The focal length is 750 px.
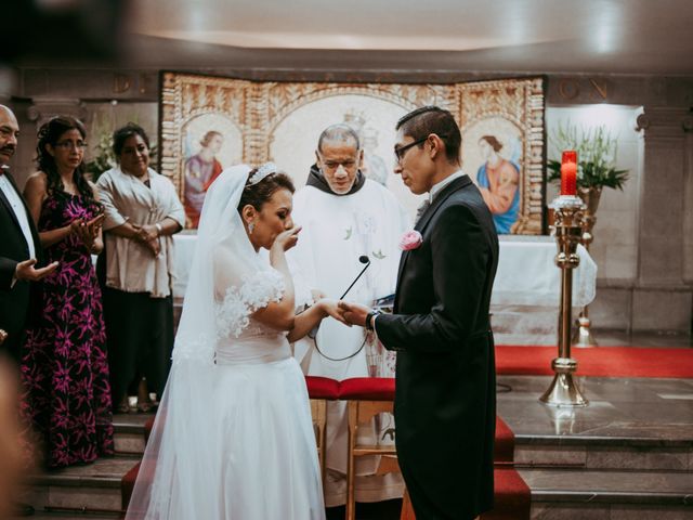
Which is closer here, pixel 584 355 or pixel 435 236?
pixel 435 236

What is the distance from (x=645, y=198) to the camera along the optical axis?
10.9 m

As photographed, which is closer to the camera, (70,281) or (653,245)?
(70,281)

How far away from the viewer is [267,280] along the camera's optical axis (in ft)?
9.32

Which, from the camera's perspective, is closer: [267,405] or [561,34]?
[267,405]

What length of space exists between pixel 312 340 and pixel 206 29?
563 centimetres

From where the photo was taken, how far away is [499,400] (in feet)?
18.6

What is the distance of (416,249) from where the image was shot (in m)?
2.54

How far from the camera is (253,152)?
9625 millimetres

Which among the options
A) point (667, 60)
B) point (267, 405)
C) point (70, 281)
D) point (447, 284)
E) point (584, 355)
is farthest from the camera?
point (667, 60)

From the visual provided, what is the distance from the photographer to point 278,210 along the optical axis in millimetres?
3000

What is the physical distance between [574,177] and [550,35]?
4243 millimetres

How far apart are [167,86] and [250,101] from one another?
1126 mm

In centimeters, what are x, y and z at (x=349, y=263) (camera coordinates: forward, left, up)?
(433, -2, -2)

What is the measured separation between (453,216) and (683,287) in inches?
377

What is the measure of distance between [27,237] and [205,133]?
228 inches

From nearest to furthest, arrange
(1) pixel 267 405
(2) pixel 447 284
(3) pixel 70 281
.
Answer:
(2) pixel 447 284 → (1) pixel 267 405 → (3) pixel 70 281

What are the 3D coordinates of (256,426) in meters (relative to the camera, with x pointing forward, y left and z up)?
(2.85, 0.34, -0.63)

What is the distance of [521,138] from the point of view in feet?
30.9

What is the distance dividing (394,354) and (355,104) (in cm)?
606

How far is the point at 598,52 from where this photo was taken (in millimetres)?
9406

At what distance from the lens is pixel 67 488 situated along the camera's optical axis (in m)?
4.20

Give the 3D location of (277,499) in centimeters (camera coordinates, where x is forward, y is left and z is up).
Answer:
(281, 26, -90)
